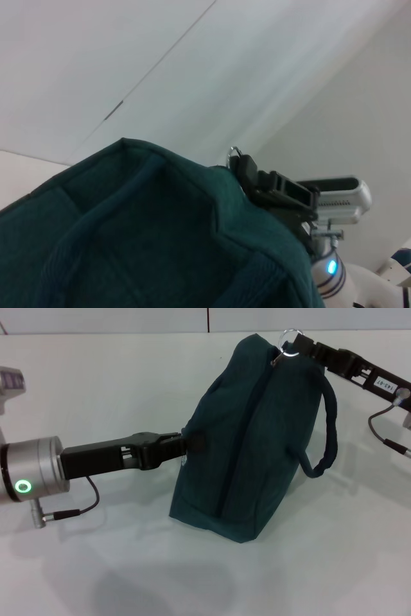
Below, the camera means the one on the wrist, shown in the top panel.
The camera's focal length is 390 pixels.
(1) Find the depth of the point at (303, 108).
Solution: About 151.6 centimetres.
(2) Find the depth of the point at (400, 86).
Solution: About 147.4 centimetres.
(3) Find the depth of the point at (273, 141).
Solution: About 152.8 centimetres.
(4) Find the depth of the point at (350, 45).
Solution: About 132.8 centimetres.
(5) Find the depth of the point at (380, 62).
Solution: About 148.5 centimetres.
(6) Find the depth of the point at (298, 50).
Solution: About 99.9 centimetres.
